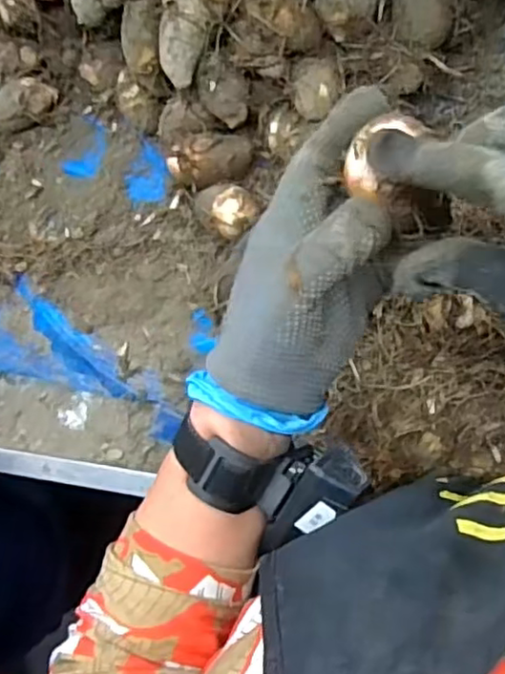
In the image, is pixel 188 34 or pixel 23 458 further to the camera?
pixel 23 458

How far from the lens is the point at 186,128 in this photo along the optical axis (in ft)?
1.715

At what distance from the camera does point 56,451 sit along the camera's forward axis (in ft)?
1.832

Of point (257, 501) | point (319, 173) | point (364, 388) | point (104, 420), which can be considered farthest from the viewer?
point (104, 420)

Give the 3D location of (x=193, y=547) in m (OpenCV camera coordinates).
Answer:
(-0.029, 0.109, 0.331)

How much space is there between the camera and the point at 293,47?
0.451 meters

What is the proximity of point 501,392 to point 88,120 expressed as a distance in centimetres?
42.2

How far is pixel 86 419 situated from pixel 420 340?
291 mm

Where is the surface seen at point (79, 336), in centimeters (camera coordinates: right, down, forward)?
(-14.7, 0.0, 57.2)

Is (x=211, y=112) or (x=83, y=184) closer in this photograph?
(x=211, y=112)

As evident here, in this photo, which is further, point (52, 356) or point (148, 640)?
point (52, 356)

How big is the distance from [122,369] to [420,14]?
359 millimetres

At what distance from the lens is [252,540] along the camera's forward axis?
345 mm

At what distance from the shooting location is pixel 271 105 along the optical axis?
50.8 centimetres

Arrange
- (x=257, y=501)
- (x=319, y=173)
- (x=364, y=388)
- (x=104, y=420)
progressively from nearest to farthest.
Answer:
(x=319, y=173) → (x=257, y=501) → (x=364, y=388) → (x=104, y=420)

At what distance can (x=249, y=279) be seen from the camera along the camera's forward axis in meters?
0.312

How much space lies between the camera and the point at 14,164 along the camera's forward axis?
1.975ft

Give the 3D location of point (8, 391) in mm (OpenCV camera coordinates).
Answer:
(-213, 49, 590)

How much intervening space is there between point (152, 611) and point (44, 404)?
0.927 ft

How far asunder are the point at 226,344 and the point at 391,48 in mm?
282

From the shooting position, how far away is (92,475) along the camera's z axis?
539 mm

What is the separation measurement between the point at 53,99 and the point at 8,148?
0.062m

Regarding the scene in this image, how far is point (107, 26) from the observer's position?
1.775ft
